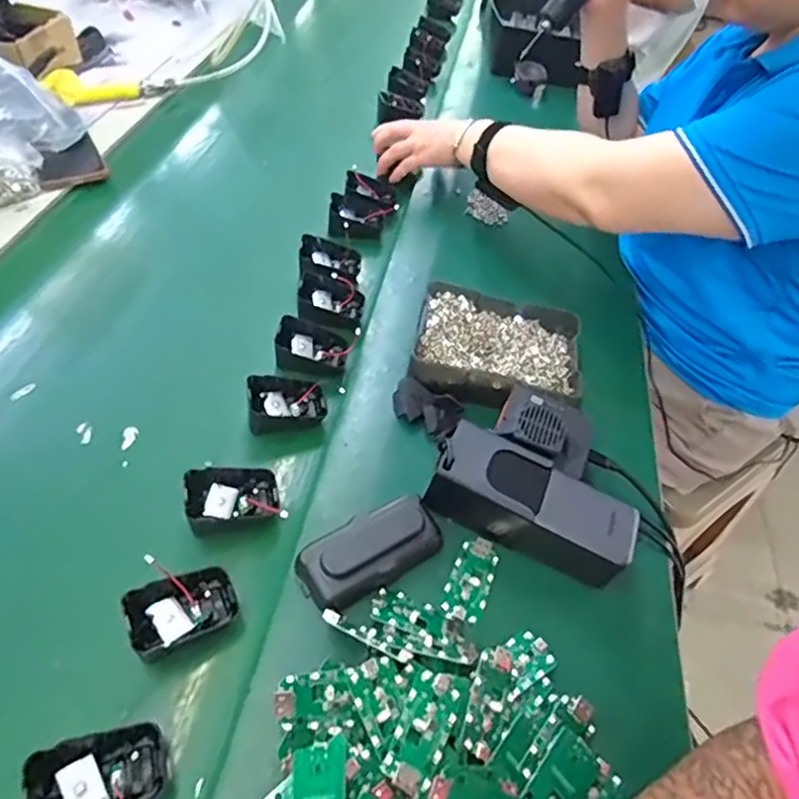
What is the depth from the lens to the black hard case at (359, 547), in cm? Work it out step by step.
Edges: (305, 588), (431, 516)
Physical size across the view ≈ 10.8 cm
Size in the image = √((431 - 305)² + (588 - 516)²) = 145 px
Focal length ≈ 600 px
Distance from the camera = focal length × physical size / size in the image = 600 × 10.8 / 145 = 44.7 cm
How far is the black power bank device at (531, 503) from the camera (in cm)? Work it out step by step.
Edges: (438, 461), (634, 553)
Physical size across the view ≈ 16.9 cm
Size in the image = √((634 - 438)² + (553 - 461)²) = 217 px
Distance from the camera = focal length × physical size / size in the image = 600 × 16.9 / 217 = 46.7 cm
